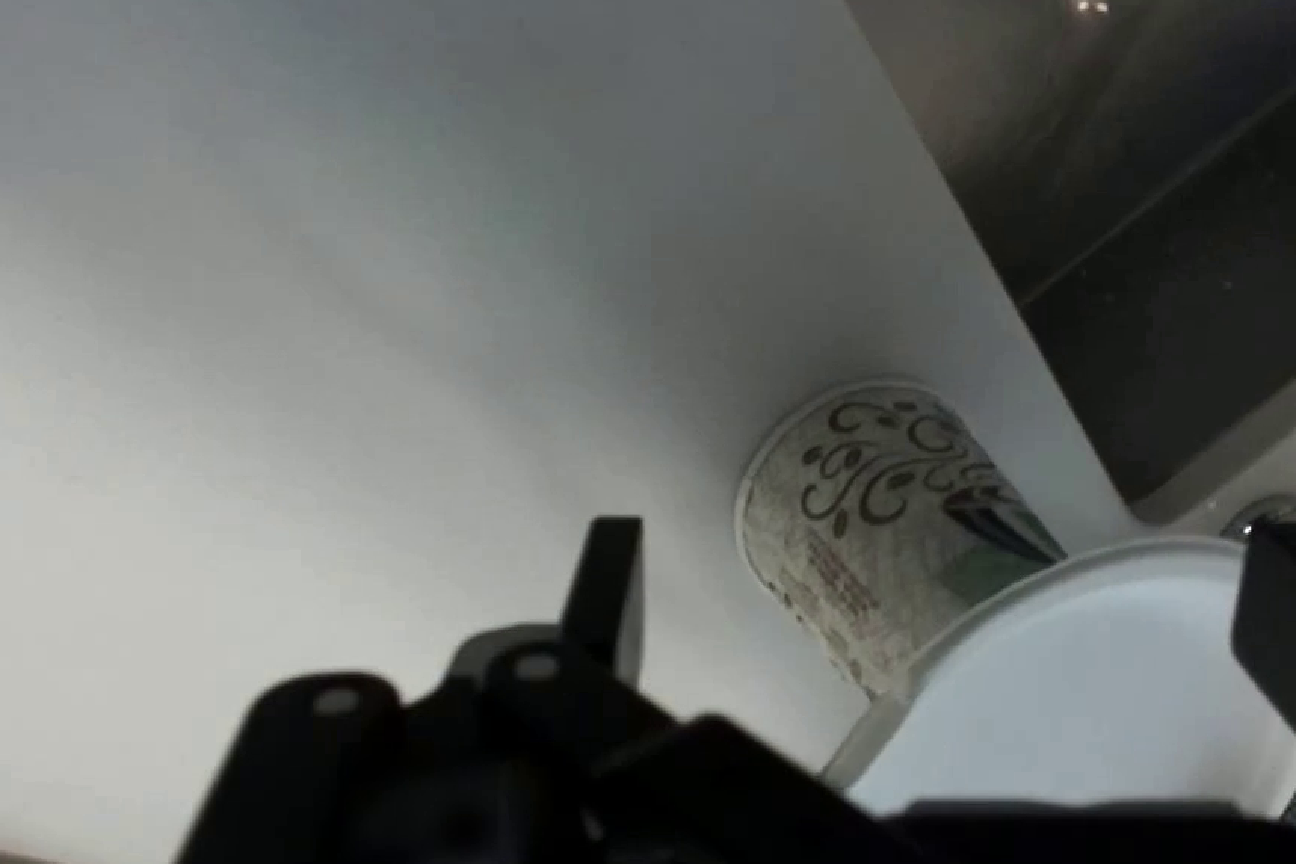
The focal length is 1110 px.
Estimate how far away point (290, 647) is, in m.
0.32
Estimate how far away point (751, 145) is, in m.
0.29
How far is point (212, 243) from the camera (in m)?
0.26
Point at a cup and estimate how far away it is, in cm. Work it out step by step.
Location: (887, 527)
Opposite edges: (782, 604), (978, 444)
Apparent span = sqrt((978 - 782)^2 + (604 - 444)^2) = 253 px
Actual span: about 7.3 cm
Distance from the camera = focal length * actual span / apparent span = 1110 * 7.3 / 253 = 32.0 cm
